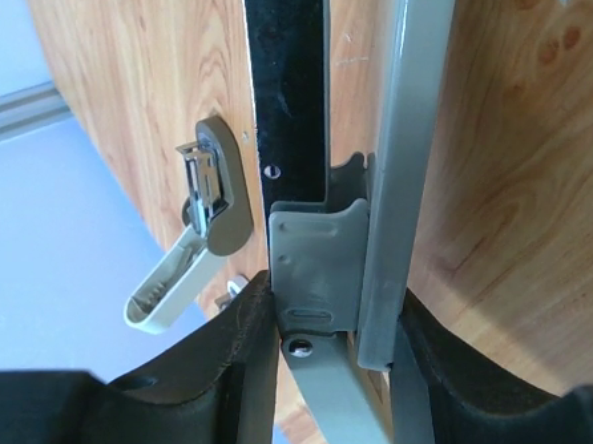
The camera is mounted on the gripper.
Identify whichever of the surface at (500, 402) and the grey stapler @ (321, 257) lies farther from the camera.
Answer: The grey stapler @ (321, 257).
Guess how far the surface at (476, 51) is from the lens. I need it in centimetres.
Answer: 10.6 centimeters.
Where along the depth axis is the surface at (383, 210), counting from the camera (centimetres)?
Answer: 10.1 centimeters.
